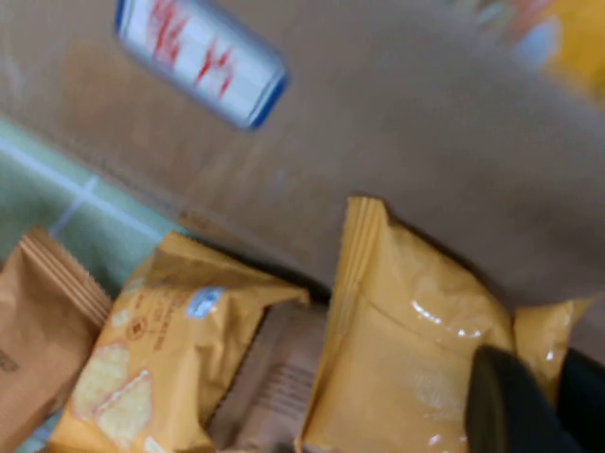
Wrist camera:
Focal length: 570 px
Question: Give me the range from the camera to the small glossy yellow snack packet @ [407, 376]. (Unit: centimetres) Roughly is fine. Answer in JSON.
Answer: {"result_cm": 13}

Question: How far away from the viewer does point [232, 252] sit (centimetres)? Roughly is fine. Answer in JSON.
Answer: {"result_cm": 21}

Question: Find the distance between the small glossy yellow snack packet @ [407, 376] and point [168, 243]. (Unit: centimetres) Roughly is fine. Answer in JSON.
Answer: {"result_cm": 12}

